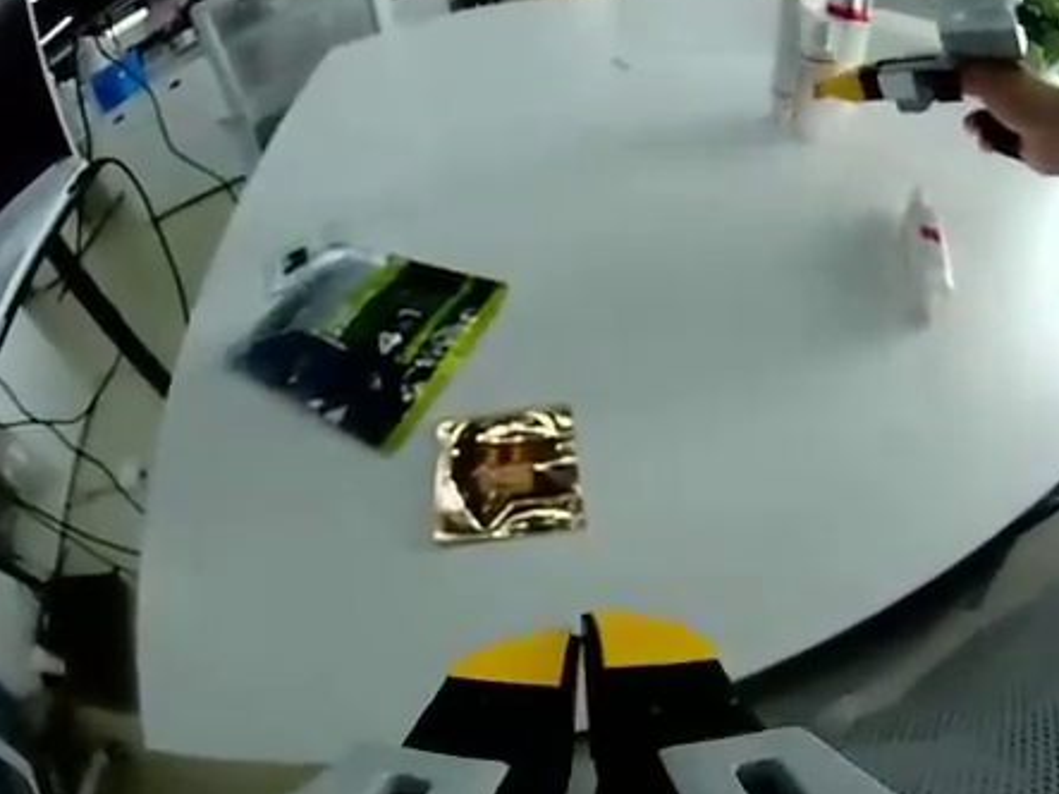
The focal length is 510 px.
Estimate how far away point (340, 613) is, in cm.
18.2
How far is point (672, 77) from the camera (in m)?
0.483
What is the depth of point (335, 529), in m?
0.206
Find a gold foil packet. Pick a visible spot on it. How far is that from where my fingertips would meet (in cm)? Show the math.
Where the fingertips would meet: at (572, 579), depth ≈ 12.4 cm
Gold foil packet: at (505, 479), depth ≈ 21.6 cm
Forward = object depth - fingertip depth = 21.6 - 12.4 = 9.2 cm
Right of the fingertips ≈ -3.1 cm
Down from the fingertips ≈ -0.9 cm
Straight-line distance = √(forward² + right² + down²) = √(9.2² + (-3.1)² + (-0.9)²) = 9.7 cm
